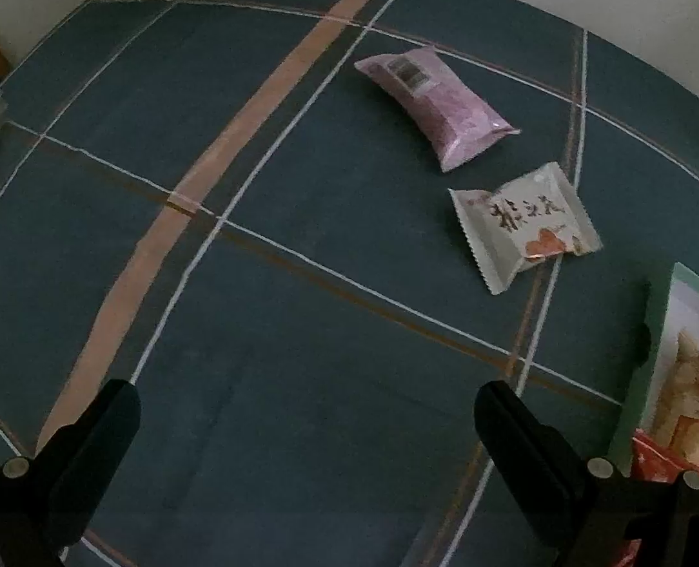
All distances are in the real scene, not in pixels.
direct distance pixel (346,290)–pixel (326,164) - 8.6 centimetres
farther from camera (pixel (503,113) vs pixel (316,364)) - Pixel (503,113)
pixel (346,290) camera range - 21.6 centimetres
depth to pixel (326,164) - 24.5 centimetres
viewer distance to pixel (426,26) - 30.0 centimetres
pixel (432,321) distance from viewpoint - 21.0 centimetres
